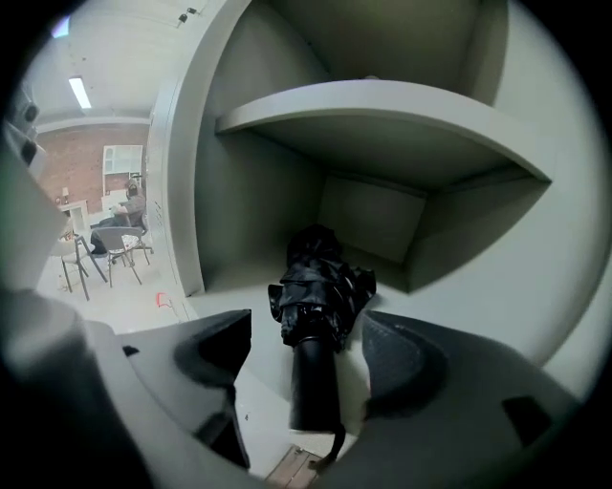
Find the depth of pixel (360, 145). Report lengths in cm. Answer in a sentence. The camera is 15.1 cm from pixel (360, 145).
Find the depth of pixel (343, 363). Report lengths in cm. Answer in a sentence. The camera is 11.4 cm from pixel (343, 363).
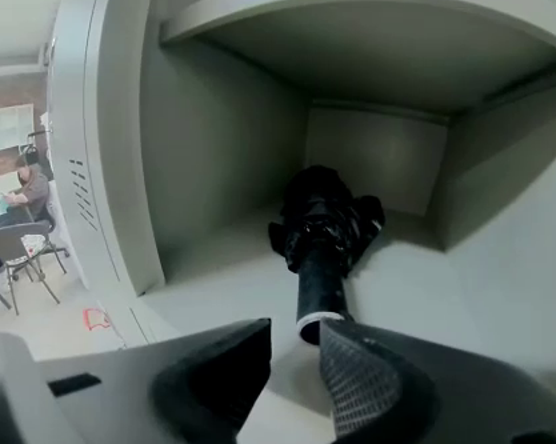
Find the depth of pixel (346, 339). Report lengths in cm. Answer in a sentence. The camera is 7.4 cm from pixel (346, 339).
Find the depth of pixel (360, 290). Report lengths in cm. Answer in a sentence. The camera is 16.4 cm from pixel (360, 290).
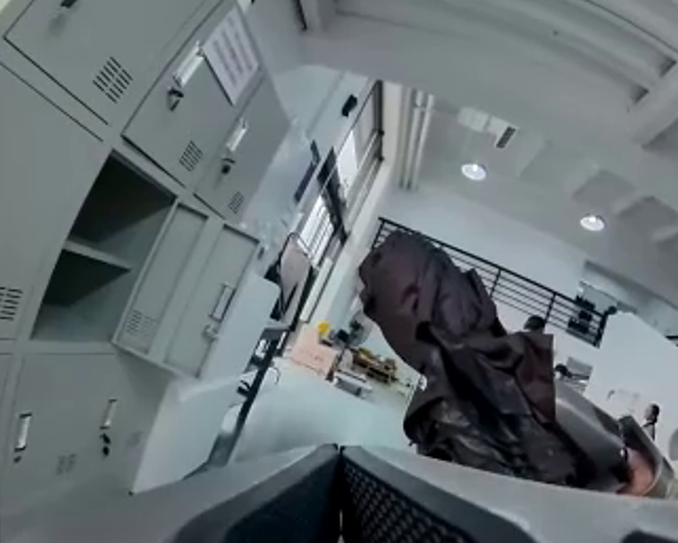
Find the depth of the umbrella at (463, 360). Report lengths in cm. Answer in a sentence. The camera is 17.6 cm from the umbrella at (463, 360).
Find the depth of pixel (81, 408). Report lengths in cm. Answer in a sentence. The camera is 63.5 cm from pixel (81, 408).
